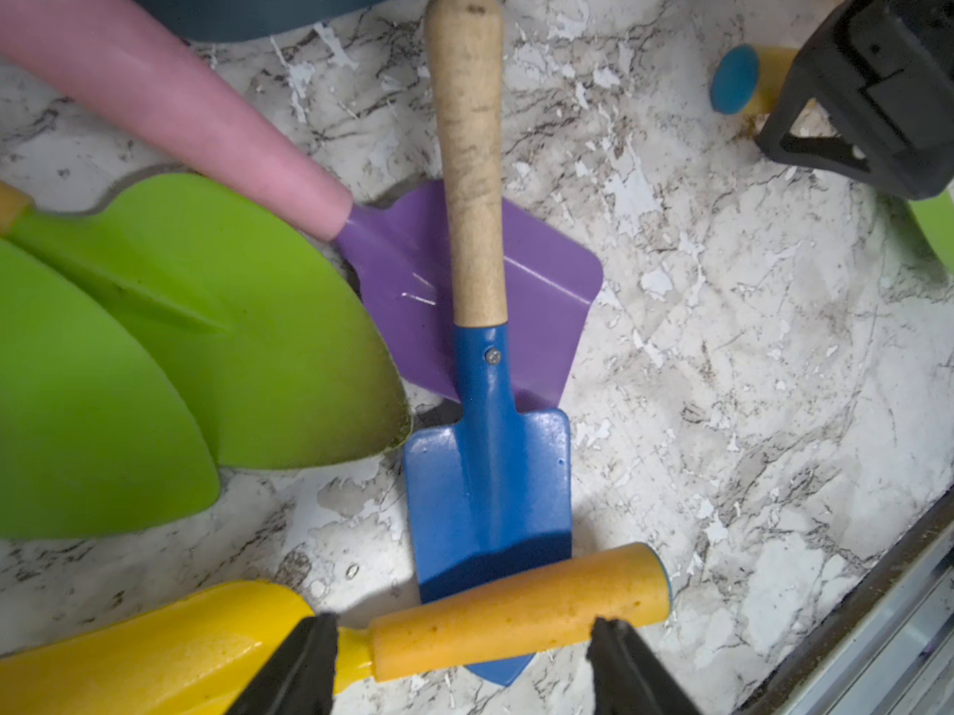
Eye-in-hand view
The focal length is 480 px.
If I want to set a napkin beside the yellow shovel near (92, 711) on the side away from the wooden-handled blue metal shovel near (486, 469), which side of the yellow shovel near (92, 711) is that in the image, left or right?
Left
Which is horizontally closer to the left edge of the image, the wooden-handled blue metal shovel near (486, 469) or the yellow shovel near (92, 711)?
The yellow shovel
